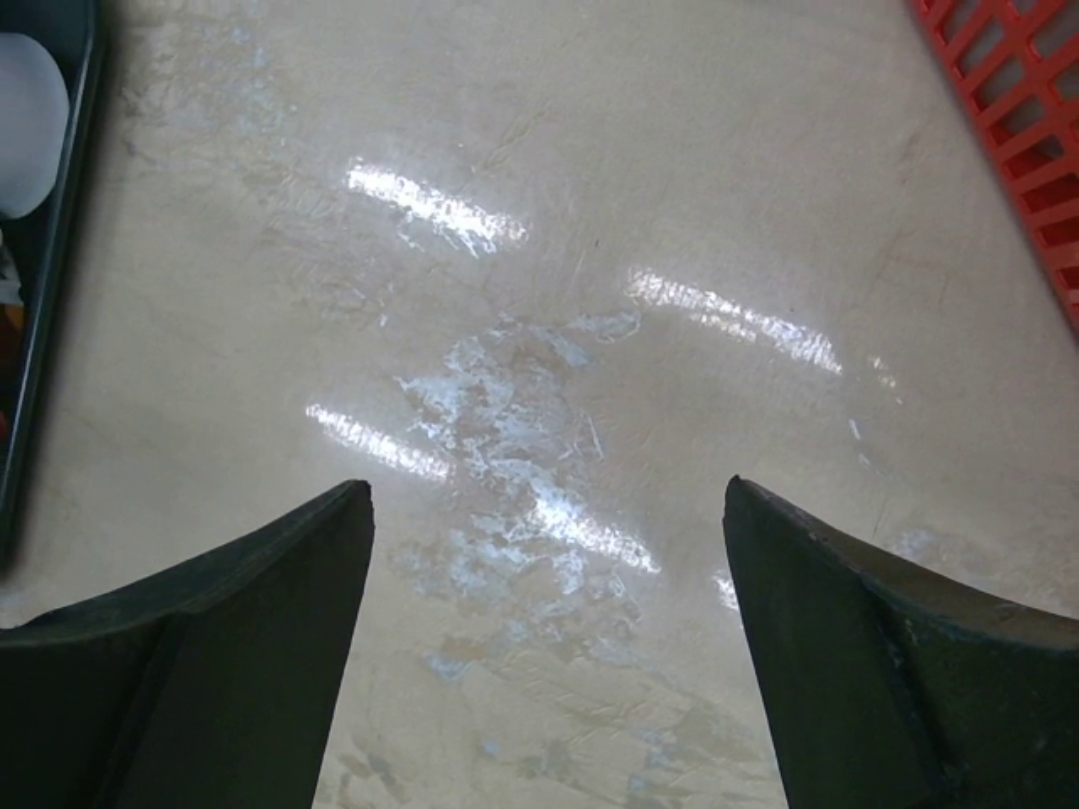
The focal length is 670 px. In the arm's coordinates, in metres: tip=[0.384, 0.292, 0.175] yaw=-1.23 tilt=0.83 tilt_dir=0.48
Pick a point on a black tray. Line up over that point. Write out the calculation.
Black tray: pixel (64, 26)
Spot straight below the gripper: (600, 433)
Offset right in the image ≈ -0.256 m
Offset up in the image ≈ 0.193 m
Image right, in the arm's axes = (cos(yaw), sin(yaw)) = (cos(-1.23), sin(-1.23)) = (0.334, -0.942)
Image up, in the arm's axes = (-sin(yaw), cos(yaw)) = (0.942, 0.334)
Move = offset right · image right + offset up · image up = -0.256 · (0.334, -0.942) + 0.193 · (0.942, 0.334) = (0.096, 0.306) m
New position = tip + move = (0.384, 0.292) + (0.096, 0.306) = (0.480, 0.598) m
Length of the move = √(0.096² + 0.306²) = 0.321 m
Already lined up (within 0.02 m)? 0.321 ≥ 0.02, so no
